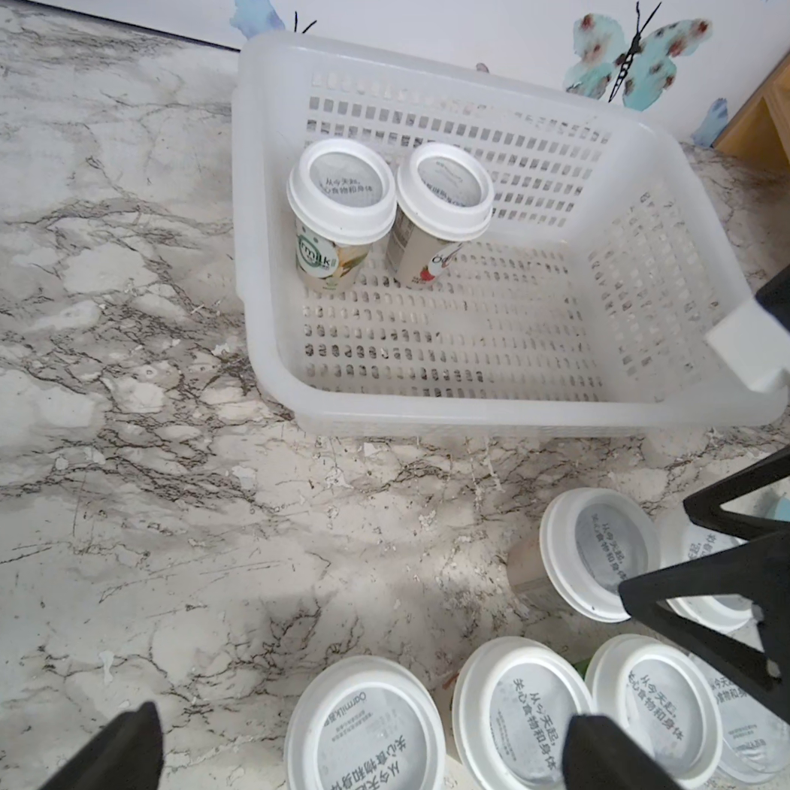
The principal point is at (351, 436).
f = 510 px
Report the vector from the camera to the yogurt jar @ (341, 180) as three numbers in centimetres, with axes x right, y down, z forward.
(-1.2, -16.8, 33.5)
